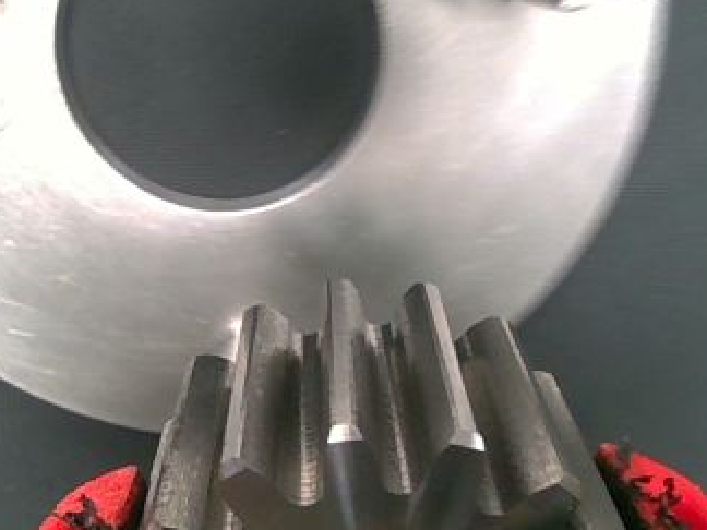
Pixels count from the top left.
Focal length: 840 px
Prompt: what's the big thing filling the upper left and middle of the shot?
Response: It's a flat, silvery metal disc with a round hole through it.

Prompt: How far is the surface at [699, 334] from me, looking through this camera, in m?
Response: 0.164

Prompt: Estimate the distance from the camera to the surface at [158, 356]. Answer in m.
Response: 0.145

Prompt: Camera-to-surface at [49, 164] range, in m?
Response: 0.131

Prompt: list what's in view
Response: metal gear, silvery disc with a hole, two red gripper tips, dark surface

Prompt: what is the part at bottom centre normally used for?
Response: transmitting rotation between shafts

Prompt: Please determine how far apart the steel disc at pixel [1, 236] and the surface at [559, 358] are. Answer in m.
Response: 0.103

